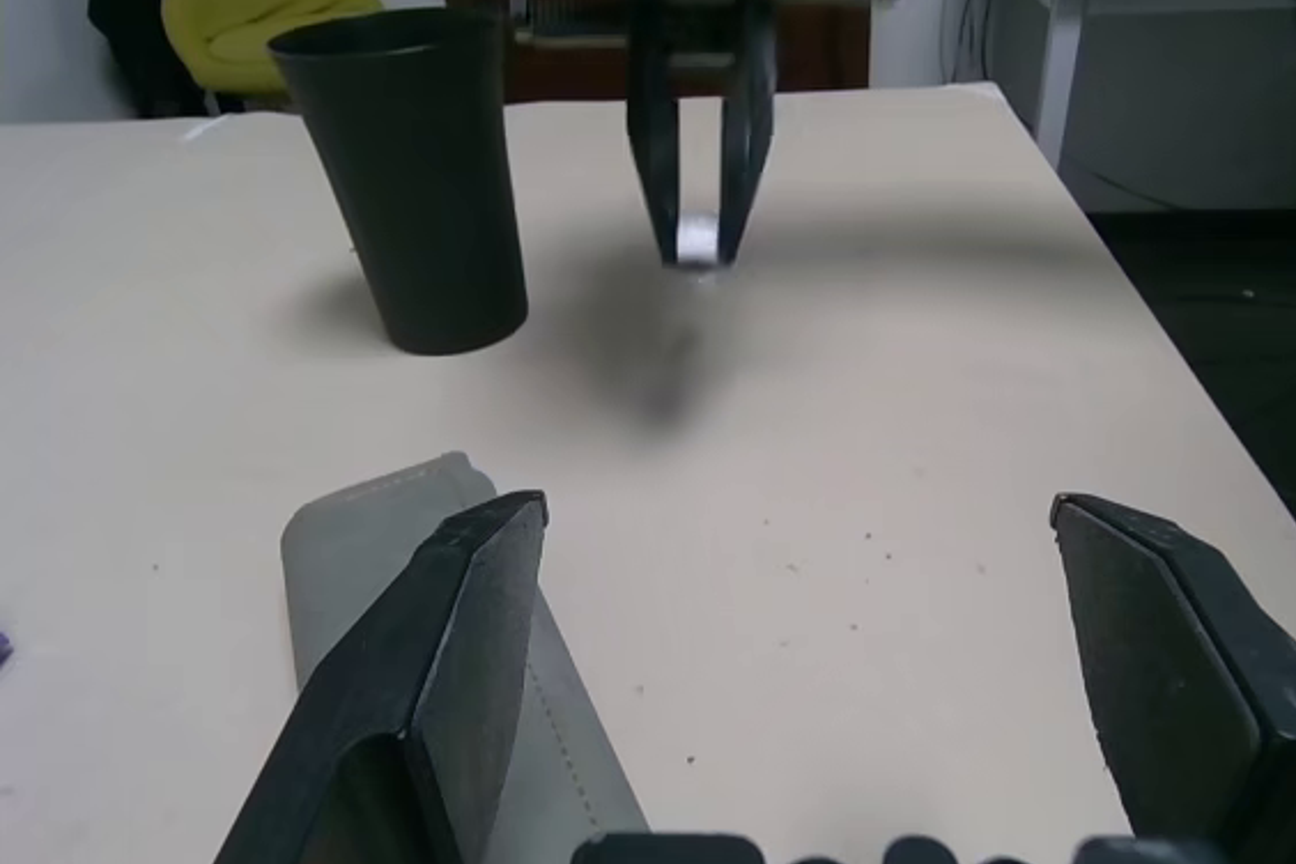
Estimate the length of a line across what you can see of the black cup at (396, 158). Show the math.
True span ≈ 14.4 cm
Edges: (383, 12), (414, 353)
Span in the image = √((414 - 383)² + (353 - 12)²) = 342 px
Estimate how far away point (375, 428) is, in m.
0.326
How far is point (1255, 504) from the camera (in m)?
0.266
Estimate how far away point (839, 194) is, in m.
0.496
